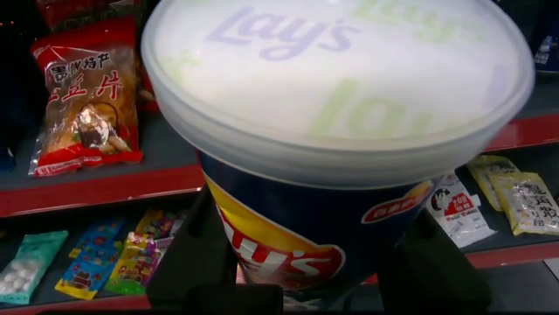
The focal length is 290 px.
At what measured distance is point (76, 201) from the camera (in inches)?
17.02

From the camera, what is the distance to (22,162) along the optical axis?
0.482 meters

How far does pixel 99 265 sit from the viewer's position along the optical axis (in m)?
0.778

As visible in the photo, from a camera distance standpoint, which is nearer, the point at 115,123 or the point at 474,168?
the point at 115,123

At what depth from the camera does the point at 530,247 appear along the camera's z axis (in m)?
0.686

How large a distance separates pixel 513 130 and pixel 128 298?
2.780ft

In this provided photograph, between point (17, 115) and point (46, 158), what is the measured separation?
227 mm

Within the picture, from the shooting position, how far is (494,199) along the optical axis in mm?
768

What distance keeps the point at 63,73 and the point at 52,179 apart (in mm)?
186

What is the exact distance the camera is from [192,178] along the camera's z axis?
412 mm

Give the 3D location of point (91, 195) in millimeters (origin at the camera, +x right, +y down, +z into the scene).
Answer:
(-295, 48, 430)

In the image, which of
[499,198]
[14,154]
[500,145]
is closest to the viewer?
[500,145]

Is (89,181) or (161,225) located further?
(161,225)

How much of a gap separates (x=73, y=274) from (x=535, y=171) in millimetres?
1324

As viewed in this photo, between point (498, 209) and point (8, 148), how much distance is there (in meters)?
1.098

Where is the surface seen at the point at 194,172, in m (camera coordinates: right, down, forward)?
(-0.129, 0.012, 0.410)

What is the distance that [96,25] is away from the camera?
1.612 ft

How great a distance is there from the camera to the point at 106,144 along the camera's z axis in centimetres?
42.9

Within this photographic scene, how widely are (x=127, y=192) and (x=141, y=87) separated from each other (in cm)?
21.7

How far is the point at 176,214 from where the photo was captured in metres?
0.864

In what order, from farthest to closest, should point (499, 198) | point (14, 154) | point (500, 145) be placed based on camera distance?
point (499, 198) > point (14, 154) > point (500, 145)

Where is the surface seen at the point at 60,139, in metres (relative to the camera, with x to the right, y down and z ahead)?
(-0.355, -0.040, 0.445)
